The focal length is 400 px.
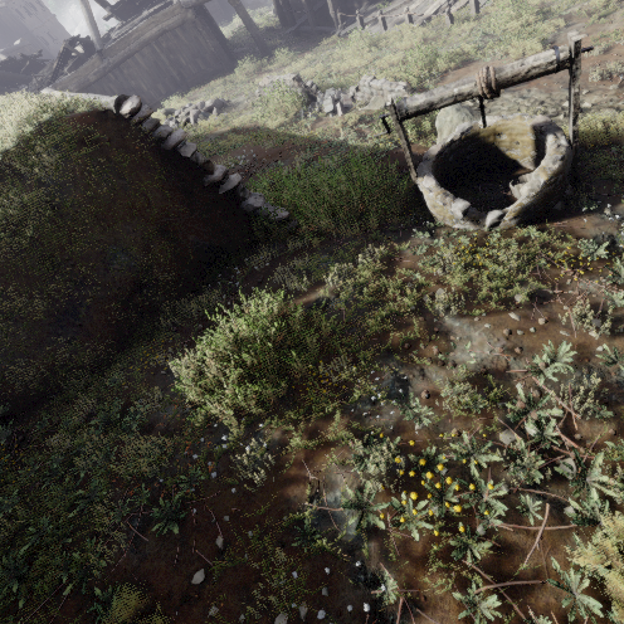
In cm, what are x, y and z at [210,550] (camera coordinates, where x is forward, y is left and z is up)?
(370, 89, -207)

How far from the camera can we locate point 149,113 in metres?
5.60

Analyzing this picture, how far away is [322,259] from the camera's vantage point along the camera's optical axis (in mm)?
6050

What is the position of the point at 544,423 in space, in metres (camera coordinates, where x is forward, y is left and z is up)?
(3.60, -2.02, -0.95)

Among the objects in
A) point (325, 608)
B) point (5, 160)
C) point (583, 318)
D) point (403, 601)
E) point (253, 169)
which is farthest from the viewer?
point (253, 169)

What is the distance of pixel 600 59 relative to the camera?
8229mm

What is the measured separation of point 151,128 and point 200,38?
17040 mm

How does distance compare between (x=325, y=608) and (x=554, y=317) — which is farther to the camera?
(x=554, y=317)

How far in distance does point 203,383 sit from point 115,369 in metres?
1.59

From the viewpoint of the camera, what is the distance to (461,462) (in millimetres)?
3623

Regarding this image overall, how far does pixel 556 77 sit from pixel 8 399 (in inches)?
452

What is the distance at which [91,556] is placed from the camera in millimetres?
3743

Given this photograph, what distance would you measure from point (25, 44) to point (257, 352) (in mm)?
41691

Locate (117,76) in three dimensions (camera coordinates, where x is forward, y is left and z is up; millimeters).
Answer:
(19017, 9633, 11738)

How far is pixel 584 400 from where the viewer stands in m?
3.64

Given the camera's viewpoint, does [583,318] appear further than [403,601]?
Yes

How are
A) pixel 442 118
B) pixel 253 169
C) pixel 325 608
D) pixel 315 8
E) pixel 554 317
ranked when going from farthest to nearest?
pixel 315 8, pixel 253 169, pixel 442 118, pixel 554 317, pixel 325 608

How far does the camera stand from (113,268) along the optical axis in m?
5.80

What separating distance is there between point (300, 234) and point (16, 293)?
412 centimetres

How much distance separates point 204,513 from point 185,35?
21703 millimetres

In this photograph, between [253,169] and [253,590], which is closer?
[253,590]

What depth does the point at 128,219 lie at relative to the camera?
19.0ft

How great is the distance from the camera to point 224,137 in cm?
1196
